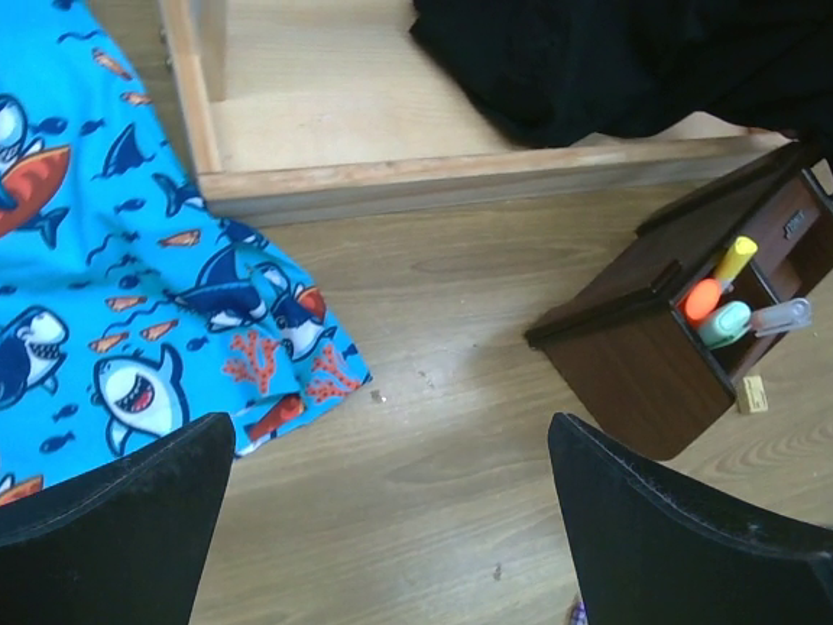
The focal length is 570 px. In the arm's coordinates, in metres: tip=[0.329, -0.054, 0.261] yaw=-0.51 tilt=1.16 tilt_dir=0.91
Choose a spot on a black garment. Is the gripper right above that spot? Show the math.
Black garment: pixel (558, 71)
Where the gripper would land: (286, 472)
Gap right in the picture ≈ 0.167 m
Gap up in the picture ≈ 0.280 m
Picture right, in the arm's axes = (cos(yaw), sin(yaw)) = (cos(-0.51), sin(-0.51)) = (0.873, -0.488)
Picture up, in the arm's axes = (-sin(yaw), cos(yaw)) = (0.488, 0.873)
Move = gap right × picture right + gap up × picture up = 0.167 × (0.873, -0.488) + 0.280 × (0.488, 0.873) = (0.282, 0.163) m
Goal = tip + move = (0.329, -0.054) + (0.282, 0.163) = (0.611, 0.109) m
Distance to move = √(0.282² + 0.163²) = 0.326 m
Lined up (within 0.02 m)? 0.326 ≥ 0.02, so no
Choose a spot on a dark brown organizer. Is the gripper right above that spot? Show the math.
Dark brown organizer: pixel (619, 340)
Where the gripper would land: (286, 472)
Gap right in the picture ≈ 0.203 m
Gap up in the picture ≈ 0.084 m
Picture right, in the arm's axes = (cos(yaw), sin(yaw)) = (cos(-0.51), sin(-0.51)) = (0.873, -0.488)
Picture up, in the arm's axes = (-sin(yaw), cos(yaw)) = (0.488, 0.873)
Move = gap right × picture right + gap up × picture up = 0.203 × (0.873, -0.488) + 0.084 × (0.488, 0.873) = (0.218, -0.026) m
Goal = tip + move = (0.329, -0.054) + (0.218, -0.026) = (0.547, -0.080) m
Distance to move = √(0.218² + (-0.026)²) = 0.220 m
Lined up (within 0.02 m)? 0.220 ≥ 0.02, so no
